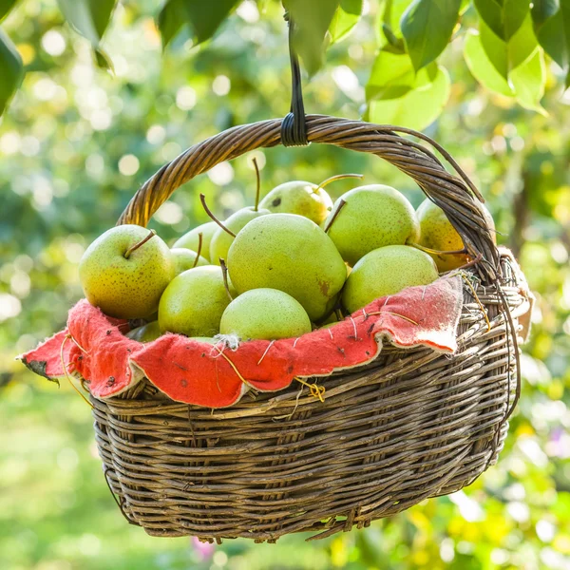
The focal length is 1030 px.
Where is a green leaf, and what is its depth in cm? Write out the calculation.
Location: (406, 91)
Edge pixels: (367, 86), (448, 97)
Size in pixels = √((448 − 367)² + (97 − 86)²) = 82 px
Physical size ≈ 6.9 cm
Distance from the camera = focal length × physical size ÷ size in pixels = 1030 × 6.9 ÷ 82 = 86.7 cm
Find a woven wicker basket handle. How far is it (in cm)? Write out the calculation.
Location: (343, 138)
Edge pixels: (163, 166), (480, 195)
Size in pixels = √((480 − 163)² + (195 − 166)²) = 318 px
Physical size ≈ 23.2 cm
Distance from the camera = focal length × physical size ÷ size in pixels = 1030 × 23.2 ÷ 318 = 75.1 cm
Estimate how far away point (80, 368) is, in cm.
75.0
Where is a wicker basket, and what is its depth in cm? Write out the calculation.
Location: (361, 408)
Edge pixels: (148, 533), (498, 256)
Size in pixels = √((498 − 148)² + (533 − 256)²) = 446 px
Physical size ≈ 30.2 cm
Distance from the camera = focal length × physical size ÷ size in pixels = 1030 × 30.2 ÷ 446 = 69.7 cm
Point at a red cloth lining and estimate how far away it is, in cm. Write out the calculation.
Location: (249, 358)
Edge pixels: (32, 370), (458, 320)
Size in pixels = √((458 − 32)² + (370 − 320)²) = 429 px
Physical size ≈ 27.7 cm
Distance from the camera = focal length × physical size ÷ size in pixels = 1030 × 27.7 ÷ 429 = 66.5 cm
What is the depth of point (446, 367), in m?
0.717
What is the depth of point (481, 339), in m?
0.739
